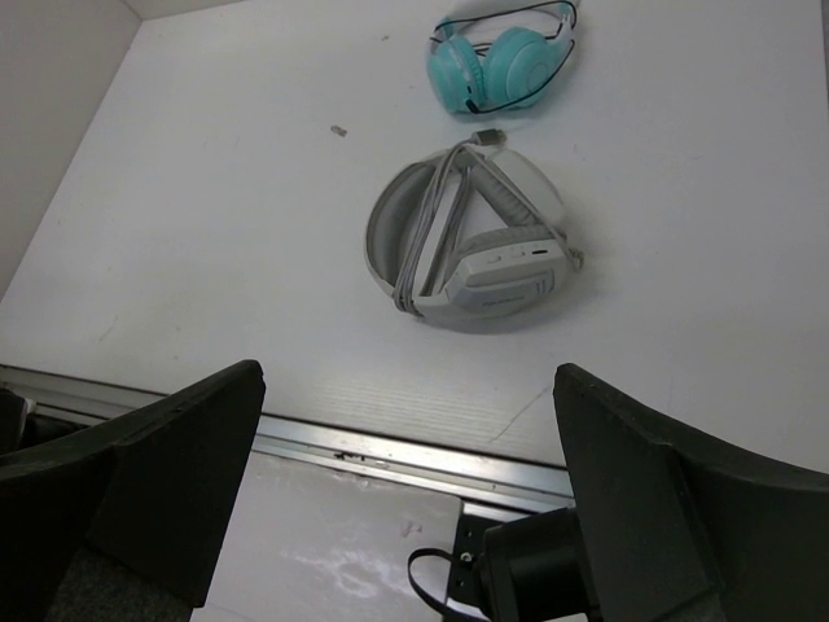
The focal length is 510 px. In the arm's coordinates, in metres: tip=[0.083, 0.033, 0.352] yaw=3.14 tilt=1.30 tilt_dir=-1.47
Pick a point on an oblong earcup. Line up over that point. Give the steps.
Oblong earcup: pixel (496, 239)
Going straight down, the gripper lands at: (555, 475)
Gap right in the image ≈ -0.020 m
Gap up in the image ≈ 0.190 m
Image right, in the arm's axes = (cos(yaw), sin(yaw)) = (cos(3.14), sin(3.14)) = (-1.000, 0.002)
Image up, in the arm's axes = (-sin(yaw), cos(yaw)) = (-0.002, -1.000)
Move = gap right * image right + gap up * image up = -0.020 * (-1.000, 0.002) + 0.190 * (-0.002, -1.000) = (0.020, -0.190) m
Goal = tip + move = (0.083, 0.033) + (0.020, -0.190) = (0.103, -0.157) m
Length of the move = sqrt(0.020^2 + (-0.190)^2) = 0.191 m
Lined up before moving (within 0.02 m)? 0.191 >= 0.02, so no
